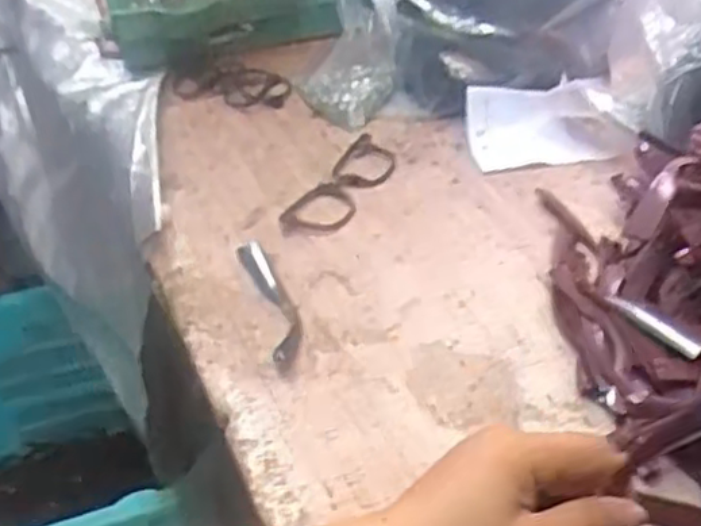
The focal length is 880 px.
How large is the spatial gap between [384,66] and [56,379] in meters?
0.870

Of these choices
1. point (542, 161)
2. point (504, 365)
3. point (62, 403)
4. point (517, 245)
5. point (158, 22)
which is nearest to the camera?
point (504, 365)

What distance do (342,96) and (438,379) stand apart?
372 mm

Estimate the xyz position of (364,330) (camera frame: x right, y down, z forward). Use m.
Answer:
(0.011, 0.050, 0.638)

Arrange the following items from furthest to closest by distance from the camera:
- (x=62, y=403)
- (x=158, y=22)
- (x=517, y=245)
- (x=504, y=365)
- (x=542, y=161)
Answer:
(x=62, y=403)
(x=158, y=22)
(x=542, y=161)
(x=517, y=245)
(x=504, y=365)

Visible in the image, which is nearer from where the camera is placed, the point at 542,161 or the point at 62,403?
the point at 542,161

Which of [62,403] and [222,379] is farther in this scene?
[62,403]

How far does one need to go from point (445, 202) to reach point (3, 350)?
3.115 ft

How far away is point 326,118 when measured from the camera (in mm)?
878

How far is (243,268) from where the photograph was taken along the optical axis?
69.6 cm

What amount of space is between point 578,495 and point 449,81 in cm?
53.3

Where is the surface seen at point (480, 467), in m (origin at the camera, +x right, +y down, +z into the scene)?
(0.057, 0.090, 0.379)

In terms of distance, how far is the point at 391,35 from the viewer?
89.2 centimetres

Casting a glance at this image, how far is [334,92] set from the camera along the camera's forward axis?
874 millimetres

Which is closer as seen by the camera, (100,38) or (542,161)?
(542,161)

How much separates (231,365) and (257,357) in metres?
0.018

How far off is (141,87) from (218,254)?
10.92 inches

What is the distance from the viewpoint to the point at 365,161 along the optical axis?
0.811 meters

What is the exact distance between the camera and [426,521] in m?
0.377

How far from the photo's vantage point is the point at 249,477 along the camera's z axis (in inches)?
21.21

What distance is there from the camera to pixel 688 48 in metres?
0.731

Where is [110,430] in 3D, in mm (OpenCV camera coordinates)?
(-407, 291, 1541)

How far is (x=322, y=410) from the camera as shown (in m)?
0.581
